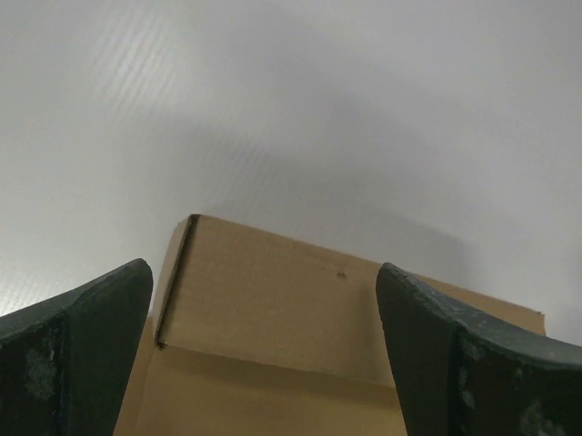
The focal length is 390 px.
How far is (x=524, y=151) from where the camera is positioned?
1.039ft

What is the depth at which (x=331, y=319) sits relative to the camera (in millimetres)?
144

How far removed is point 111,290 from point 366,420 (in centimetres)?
22.0

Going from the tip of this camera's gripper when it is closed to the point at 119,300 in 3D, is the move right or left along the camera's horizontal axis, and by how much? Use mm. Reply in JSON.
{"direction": "left", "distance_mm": 41}

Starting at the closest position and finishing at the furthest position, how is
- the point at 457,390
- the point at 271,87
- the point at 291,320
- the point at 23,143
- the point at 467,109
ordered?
the point at 457,390
the point at 291,320
the point at 23,143
the point at 271,87
the point at 467,109

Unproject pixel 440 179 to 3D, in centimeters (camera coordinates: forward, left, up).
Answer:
(29.4, -11.1, 2.9)

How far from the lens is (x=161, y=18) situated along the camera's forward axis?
238mm

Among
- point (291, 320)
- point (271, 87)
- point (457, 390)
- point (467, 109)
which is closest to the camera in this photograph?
point (457, 390)

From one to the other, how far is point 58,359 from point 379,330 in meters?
0.110

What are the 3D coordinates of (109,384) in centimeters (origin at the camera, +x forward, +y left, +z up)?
(11.0, 5.2, -4.8)

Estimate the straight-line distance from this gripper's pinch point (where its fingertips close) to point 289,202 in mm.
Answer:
115

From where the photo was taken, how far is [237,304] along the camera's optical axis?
0.131 metres

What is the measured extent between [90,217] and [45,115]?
63mm

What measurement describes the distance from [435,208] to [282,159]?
12.1cm

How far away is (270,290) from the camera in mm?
136

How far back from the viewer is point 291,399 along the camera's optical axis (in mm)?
251

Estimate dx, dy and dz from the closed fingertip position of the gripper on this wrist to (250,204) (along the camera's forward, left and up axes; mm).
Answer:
(103, 15, 27)

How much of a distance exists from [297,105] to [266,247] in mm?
150

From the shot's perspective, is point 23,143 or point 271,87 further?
point 271,87

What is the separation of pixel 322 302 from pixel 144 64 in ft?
0.602

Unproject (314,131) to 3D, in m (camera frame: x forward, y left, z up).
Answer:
(0.265, -0.015, 0.058)

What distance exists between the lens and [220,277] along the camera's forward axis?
0.430 feet

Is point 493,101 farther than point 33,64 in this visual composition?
Yes

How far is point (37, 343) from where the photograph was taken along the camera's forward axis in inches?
3.02

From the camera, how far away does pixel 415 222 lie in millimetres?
287

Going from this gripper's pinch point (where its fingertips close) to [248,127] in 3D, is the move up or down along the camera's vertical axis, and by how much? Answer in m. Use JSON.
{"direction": "up", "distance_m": 0.077}
